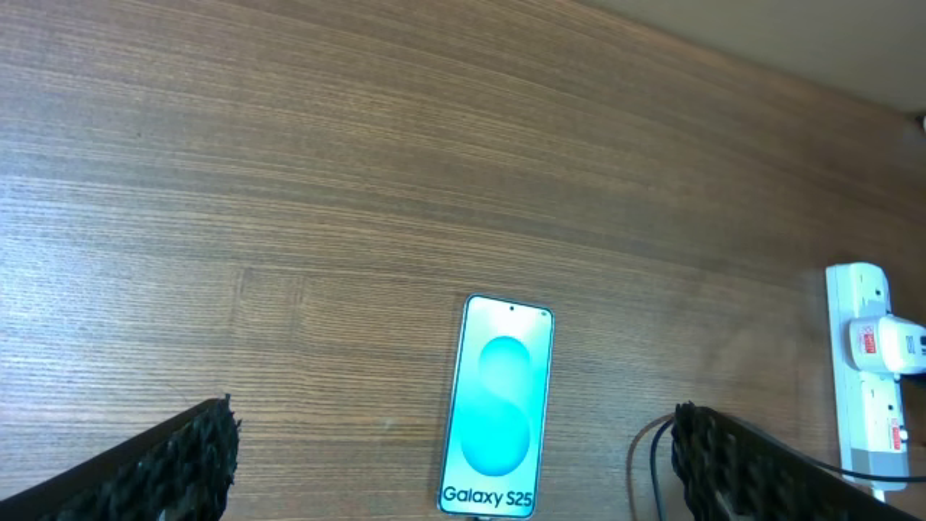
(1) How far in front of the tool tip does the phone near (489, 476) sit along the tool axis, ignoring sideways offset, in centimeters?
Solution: 14.9cm
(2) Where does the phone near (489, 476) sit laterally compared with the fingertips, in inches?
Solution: right: 0.7in
